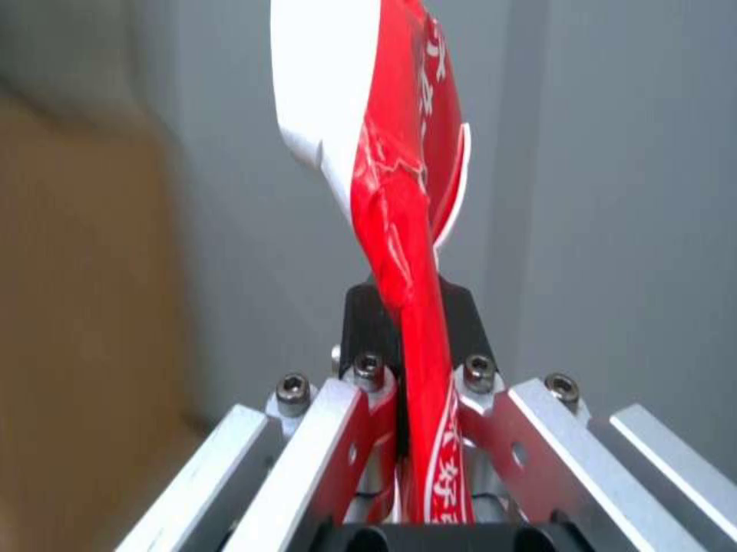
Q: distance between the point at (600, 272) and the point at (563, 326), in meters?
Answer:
0.076 m.
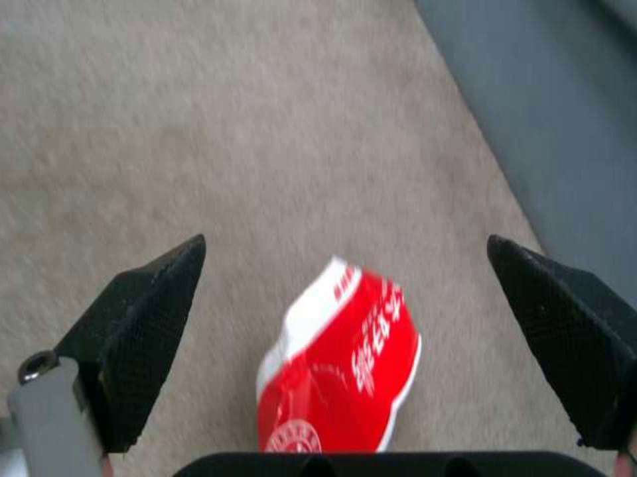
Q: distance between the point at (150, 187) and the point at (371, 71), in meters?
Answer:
0.340 m.
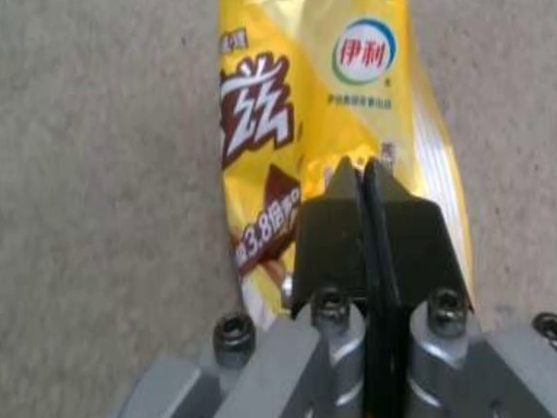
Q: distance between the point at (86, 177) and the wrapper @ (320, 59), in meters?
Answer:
0.083 m.
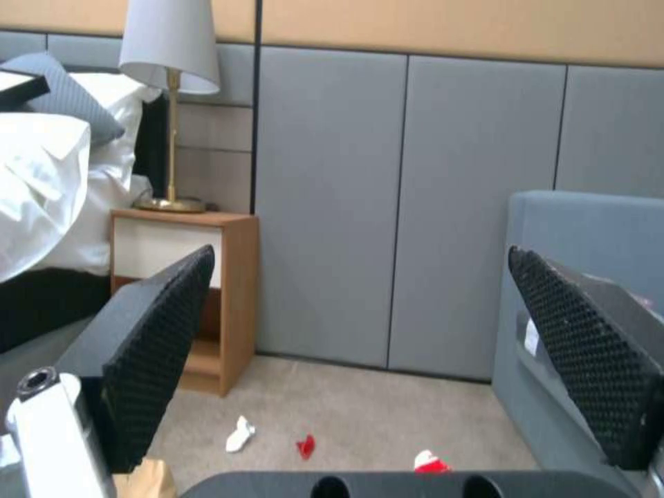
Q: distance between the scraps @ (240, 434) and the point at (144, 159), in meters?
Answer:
0.899 m.
